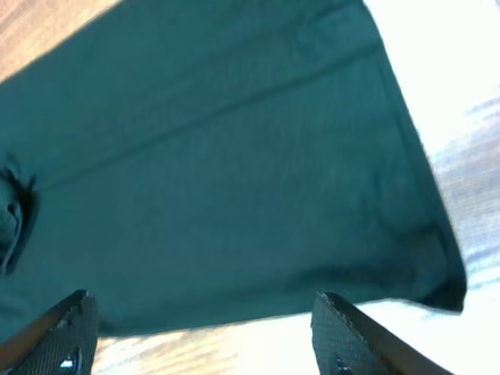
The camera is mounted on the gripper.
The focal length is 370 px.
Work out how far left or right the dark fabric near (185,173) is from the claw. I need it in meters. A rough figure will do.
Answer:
Left: 0.02 m.
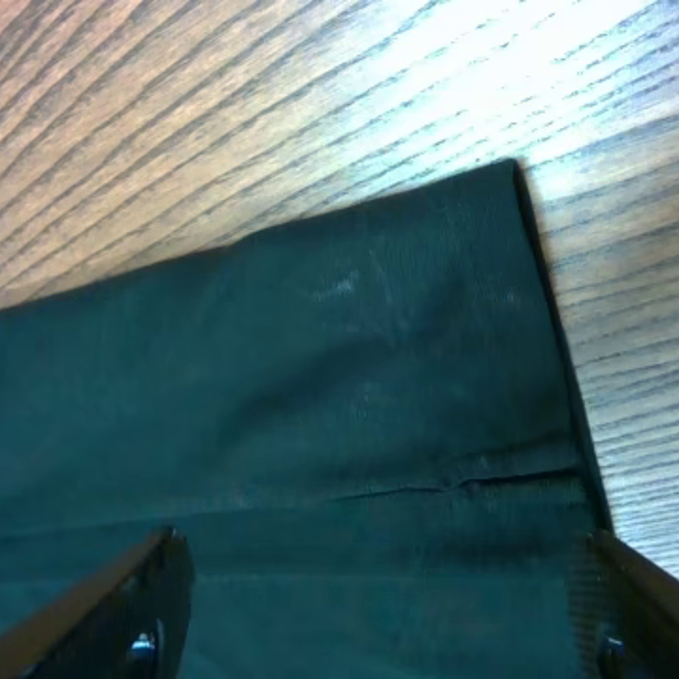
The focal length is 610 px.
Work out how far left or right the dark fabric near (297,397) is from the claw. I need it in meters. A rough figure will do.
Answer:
Left: 0.03 m.
